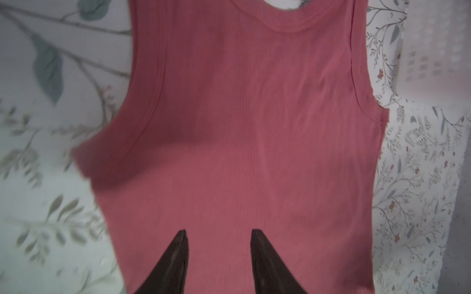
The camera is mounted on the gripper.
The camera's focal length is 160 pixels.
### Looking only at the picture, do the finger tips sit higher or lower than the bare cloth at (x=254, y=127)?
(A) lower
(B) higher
A

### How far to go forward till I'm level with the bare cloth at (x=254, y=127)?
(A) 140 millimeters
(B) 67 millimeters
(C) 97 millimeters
C

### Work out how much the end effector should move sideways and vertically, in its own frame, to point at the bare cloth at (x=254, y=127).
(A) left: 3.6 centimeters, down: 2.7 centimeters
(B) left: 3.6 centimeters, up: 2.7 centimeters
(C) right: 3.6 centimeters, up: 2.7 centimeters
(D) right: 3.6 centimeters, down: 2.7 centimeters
C

